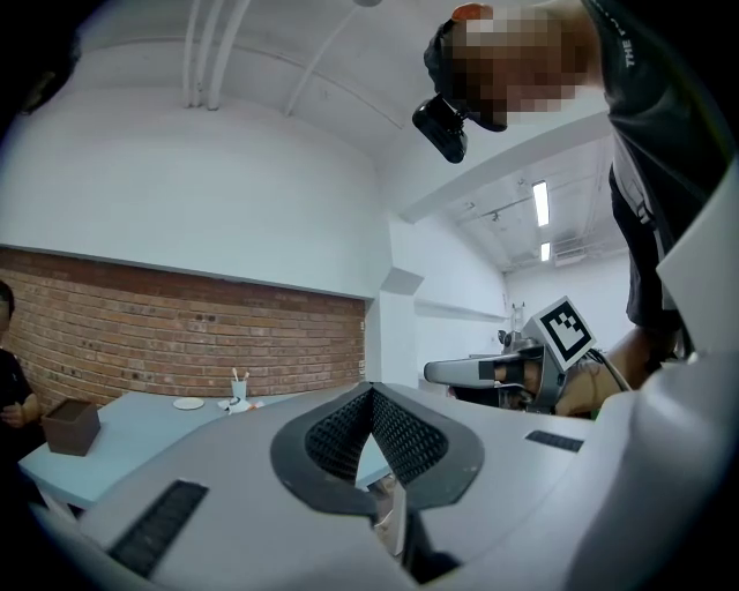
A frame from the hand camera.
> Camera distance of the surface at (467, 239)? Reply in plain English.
Somewhere near 10.2ft.
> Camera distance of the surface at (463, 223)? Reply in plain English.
Somewhere near 9.2ft.
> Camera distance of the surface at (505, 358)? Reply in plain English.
Somewhere near 0.5ft.
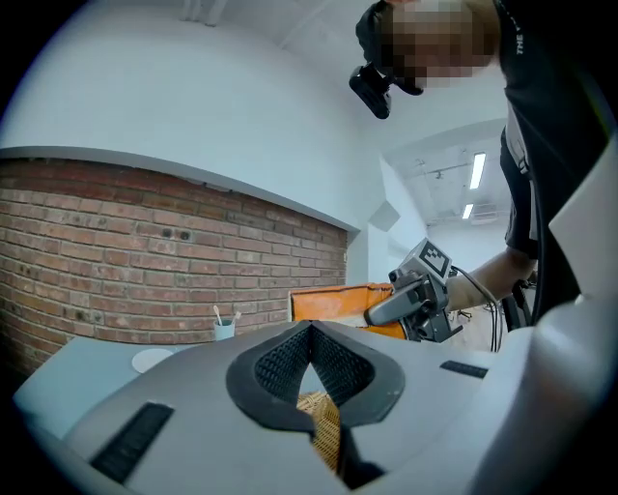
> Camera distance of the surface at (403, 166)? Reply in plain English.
Somewhere near 7.4ft.
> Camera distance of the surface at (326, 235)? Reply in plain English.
Somewhere near 3.4ft.
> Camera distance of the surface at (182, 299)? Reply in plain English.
Somewhere near 1.5ft.
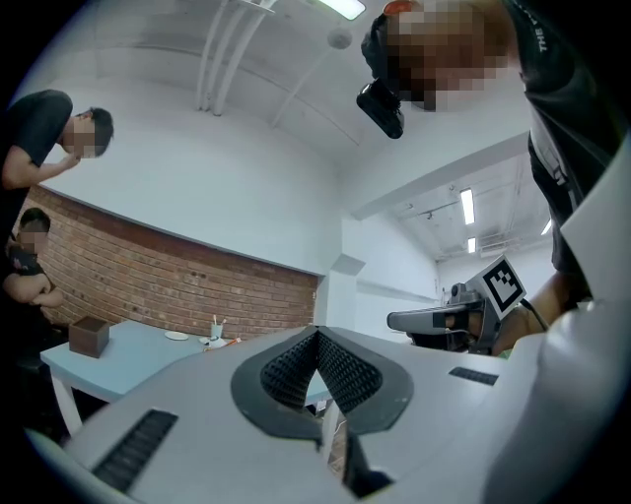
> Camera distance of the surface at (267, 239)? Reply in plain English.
Somewhere near 4.0ft.
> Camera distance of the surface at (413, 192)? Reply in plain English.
Somewhere near 4.0ft.
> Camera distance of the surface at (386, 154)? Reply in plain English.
Somewhere near 4.6ft.
